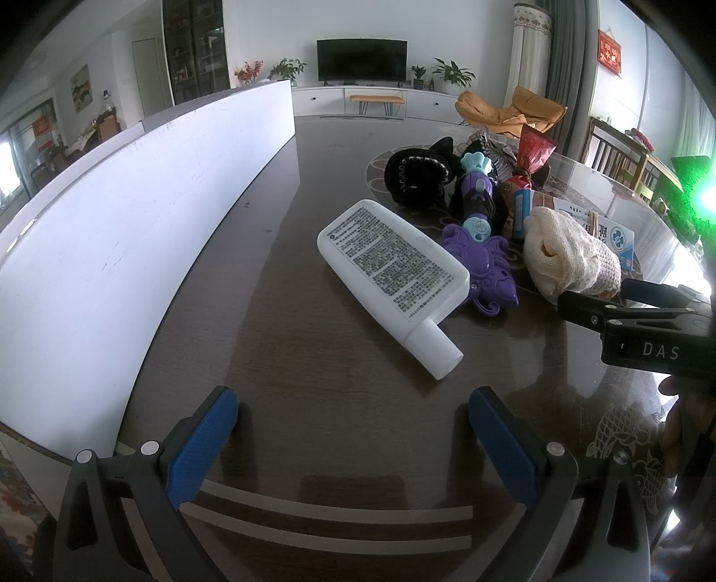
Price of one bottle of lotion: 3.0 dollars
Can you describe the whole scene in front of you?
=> A white bottle with printed text on its back lies on a dark, glossy surface, next to a cluster of things including a purple toy-like object, a rolled cream cloth item and something with a red wrapper. A white panel runs along the left, and gripper parts with blue pads show at the bottom. Behind is a bright living room with a television, potted plants and a tan chair.
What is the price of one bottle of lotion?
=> One bottle of lotion costs 3.0 dollars.
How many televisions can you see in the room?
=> One
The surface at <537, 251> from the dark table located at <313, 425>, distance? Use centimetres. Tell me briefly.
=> Around 16.1 cm, point to point.
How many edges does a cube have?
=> Twelve edges
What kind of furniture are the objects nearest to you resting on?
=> Table
